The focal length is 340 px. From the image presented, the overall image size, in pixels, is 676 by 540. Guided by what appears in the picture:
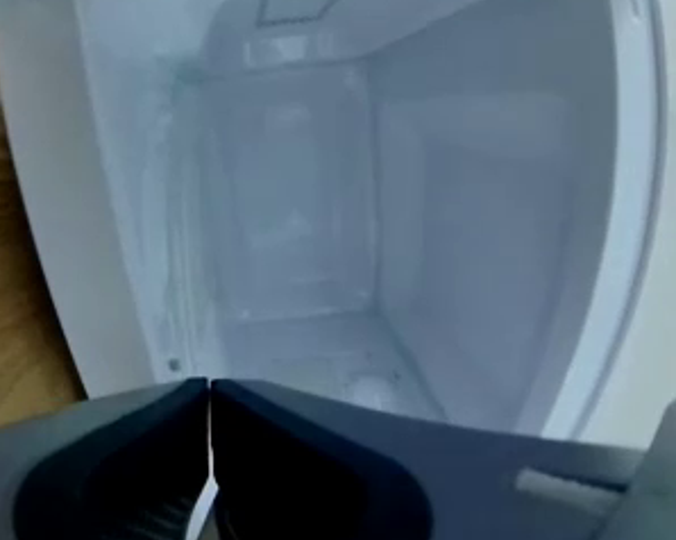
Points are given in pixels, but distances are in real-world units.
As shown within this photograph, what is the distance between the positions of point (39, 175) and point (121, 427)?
0.242ft

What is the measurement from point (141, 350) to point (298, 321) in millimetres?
288

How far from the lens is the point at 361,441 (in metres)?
0.076

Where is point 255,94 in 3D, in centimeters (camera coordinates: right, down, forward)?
(-7.0, -16.6, 29.1)

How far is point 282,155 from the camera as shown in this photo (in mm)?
327

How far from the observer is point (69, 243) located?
0.266ft

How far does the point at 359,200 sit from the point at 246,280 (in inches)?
5.80

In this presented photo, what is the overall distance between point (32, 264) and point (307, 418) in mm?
115

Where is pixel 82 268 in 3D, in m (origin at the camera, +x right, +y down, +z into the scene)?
(-0.077, 0.002, 0.086)

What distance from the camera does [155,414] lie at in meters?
0.081

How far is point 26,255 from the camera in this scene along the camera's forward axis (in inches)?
3.68

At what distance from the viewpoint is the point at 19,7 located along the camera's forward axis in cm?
4.5

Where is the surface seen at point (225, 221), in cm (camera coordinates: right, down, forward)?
(-11.1, -4.8, 33.0)

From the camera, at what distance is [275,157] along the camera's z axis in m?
0.326

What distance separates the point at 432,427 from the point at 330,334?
30.5 centimetres

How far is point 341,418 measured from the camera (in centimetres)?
8.4

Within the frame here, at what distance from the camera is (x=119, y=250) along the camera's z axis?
0.088 m

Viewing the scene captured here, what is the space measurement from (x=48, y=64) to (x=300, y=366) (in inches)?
13.08
